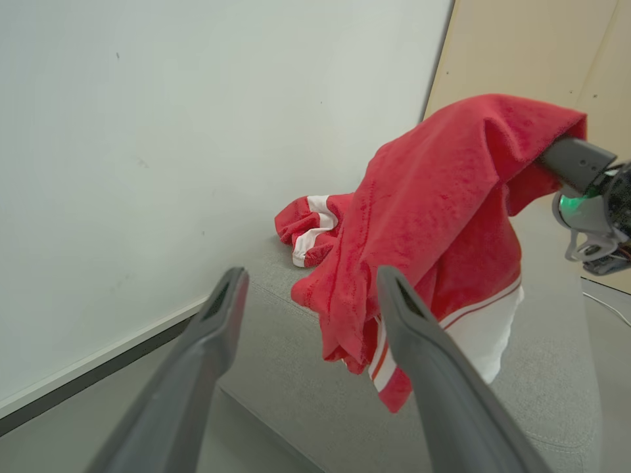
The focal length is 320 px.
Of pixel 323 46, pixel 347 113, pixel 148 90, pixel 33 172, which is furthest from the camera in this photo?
pixel 347 113

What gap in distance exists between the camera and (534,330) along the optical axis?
42.5 cm

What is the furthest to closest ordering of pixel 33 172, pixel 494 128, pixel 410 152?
pixel 33 172 → pixel 410 152 → pixel 494 128

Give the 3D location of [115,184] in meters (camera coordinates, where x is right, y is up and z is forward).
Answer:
(-0.343, 0.089, 0.535)

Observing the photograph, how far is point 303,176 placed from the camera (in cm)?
98.7

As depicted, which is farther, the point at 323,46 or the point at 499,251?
the point at 323,46

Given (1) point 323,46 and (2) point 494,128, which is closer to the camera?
(2) point 494,128

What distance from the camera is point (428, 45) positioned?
139.4 centimetres

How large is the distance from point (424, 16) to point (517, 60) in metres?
0.419

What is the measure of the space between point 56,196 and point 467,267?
1.843ft

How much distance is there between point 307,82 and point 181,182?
0.435 metres

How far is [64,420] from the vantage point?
0.539m

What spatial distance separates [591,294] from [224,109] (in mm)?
1579

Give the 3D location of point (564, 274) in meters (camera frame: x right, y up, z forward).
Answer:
(0.455, -0.069, 0.582)

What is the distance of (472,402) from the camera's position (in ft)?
0.198

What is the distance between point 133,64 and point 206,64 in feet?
0.469

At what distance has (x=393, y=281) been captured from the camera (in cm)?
9.6

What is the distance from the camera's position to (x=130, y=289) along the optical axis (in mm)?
626

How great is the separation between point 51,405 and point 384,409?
61.8 centimetres

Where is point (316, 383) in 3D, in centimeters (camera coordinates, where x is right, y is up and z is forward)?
(0.2, -19.4, 41.2)

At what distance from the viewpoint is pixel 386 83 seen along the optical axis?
120.3cm

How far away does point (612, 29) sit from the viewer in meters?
1.119

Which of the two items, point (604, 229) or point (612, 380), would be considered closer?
point (604, 229)
